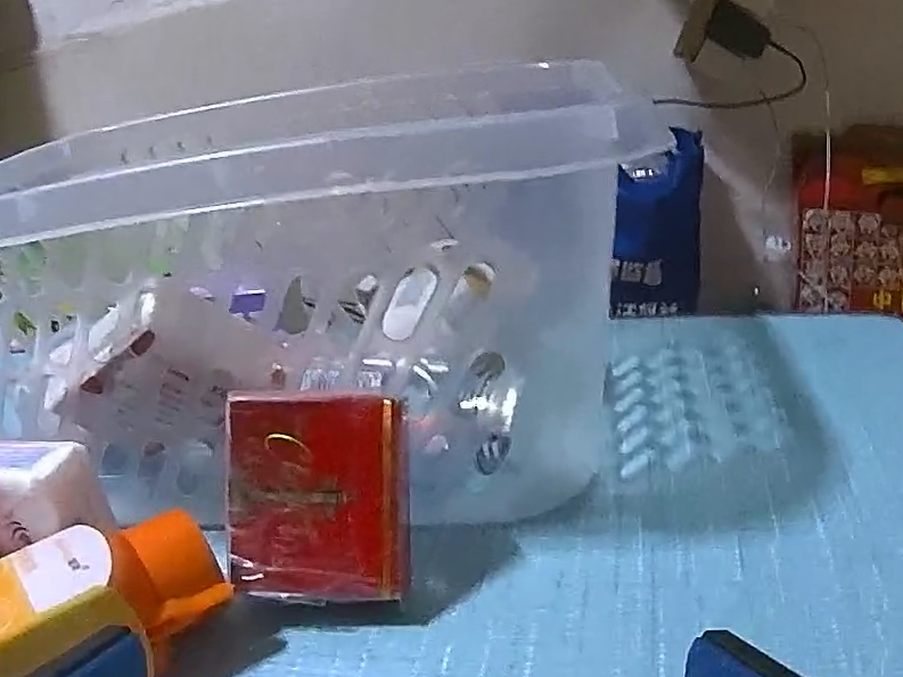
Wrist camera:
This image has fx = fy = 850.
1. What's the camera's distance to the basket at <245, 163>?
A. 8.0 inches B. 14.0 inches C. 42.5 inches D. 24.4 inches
A
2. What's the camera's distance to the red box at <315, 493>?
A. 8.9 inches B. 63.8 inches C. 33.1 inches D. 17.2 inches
A
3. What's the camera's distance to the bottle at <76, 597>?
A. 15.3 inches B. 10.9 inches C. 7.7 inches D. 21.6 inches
C
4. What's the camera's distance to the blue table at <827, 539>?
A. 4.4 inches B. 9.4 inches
B
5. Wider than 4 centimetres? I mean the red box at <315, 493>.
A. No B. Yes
B
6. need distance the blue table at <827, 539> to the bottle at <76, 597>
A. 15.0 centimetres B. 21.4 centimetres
B
